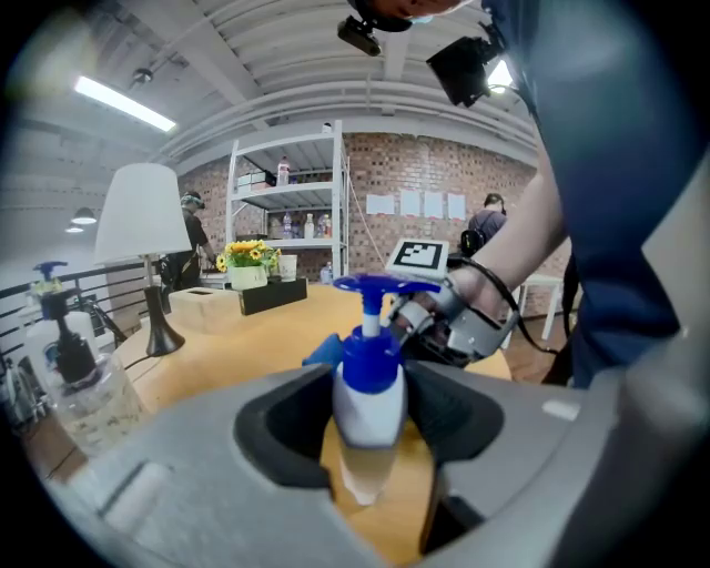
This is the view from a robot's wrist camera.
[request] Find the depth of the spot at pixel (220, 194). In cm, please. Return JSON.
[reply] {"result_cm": 166.5}
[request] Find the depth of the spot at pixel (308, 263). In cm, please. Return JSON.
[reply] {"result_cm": 178.3}
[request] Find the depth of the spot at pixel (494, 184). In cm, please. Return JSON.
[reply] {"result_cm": 157.6}
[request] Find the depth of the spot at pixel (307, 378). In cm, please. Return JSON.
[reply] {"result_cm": 6.8}
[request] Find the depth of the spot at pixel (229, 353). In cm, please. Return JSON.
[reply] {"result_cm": 25.7}
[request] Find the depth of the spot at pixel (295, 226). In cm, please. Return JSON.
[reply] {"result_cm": 167.0}
